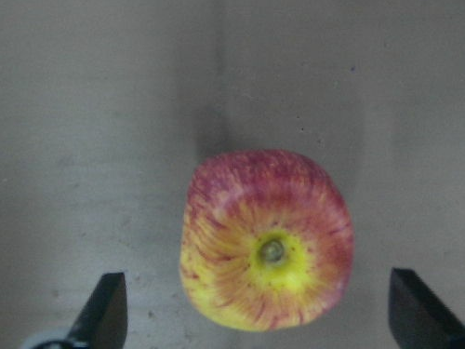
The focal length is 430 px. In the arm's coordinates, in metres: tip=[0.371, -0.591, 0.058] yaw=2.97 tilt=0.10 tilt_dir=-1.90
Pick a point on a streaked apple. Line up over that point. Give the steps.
Streaked apple: at (268, 250)
Spot straight below the gripper: (255, 282)
Gap right in the picture: about 0.004 m
Gap up in the picture: about 0.015 m
Picture right, in the arm's axes = (cos(yaw), sin(yaw)) = (cos(2.97), sin(2.97)) = (-0.985, 0.171)
Picture up, in the arm's axes = (-sin(yaw), cos(yaw)) = (-0.171, -0.985)
Move = gap right * picture right + gap up * picture up = 0.004 * (-0.985, 0.171) + 0.015 * (-0.171, -0.985) = (-0.007, -0.014) m
Target = tip + move = (0.371, -0.591) + (-0.007, -0.014) = (0.364, -0.605) m
Distance to move = sqrt((-0.007)^2 + (-0.014)^2) = 0.016 m
Already lined up (within 0.02 m)? 0.016 < 0.02, so yes
